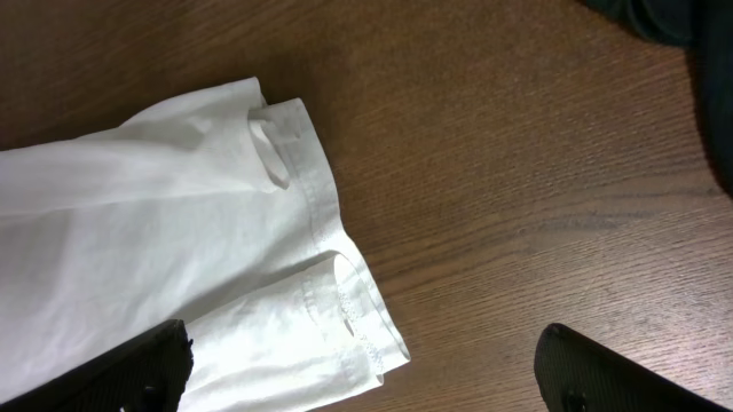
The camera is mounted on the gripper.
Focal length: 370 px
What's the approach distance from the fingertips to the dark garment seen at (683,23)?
12.8cm

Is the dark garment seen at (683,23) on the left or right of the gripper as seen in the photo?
right

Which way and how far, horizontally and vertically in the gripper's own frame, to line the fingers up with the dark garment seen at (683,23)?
right 15.4cm / up 7.7cm

